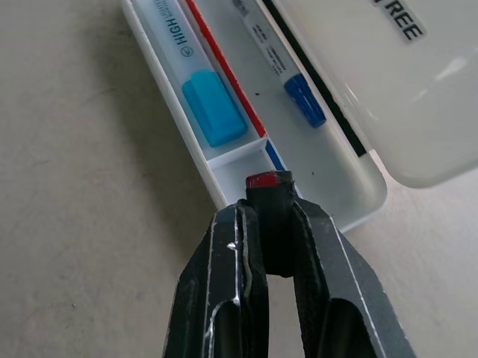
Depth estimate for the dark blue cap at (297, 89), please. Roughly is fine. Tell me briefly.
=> Around 0.17 meters.
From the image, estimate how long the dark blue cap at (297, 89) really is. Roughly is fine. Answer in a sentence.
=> It comes to about 0.03 meters.
